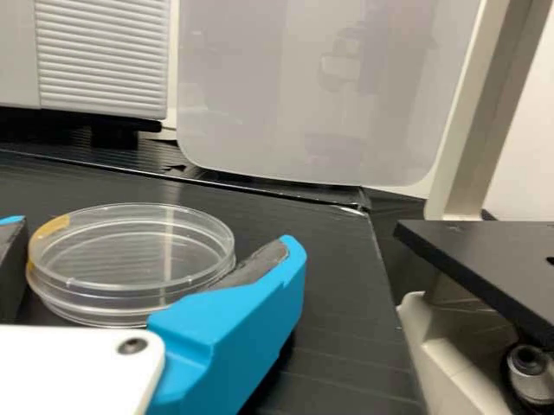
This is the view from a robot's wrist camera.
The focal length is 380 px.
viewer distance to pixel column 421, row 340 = 29.2 cm
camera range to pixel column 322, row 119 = 36.3 cm
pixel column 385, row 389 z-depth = 14.7 cm
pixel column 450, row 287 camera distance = 28.7 cm
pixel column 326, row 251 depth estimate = 25.8 cm
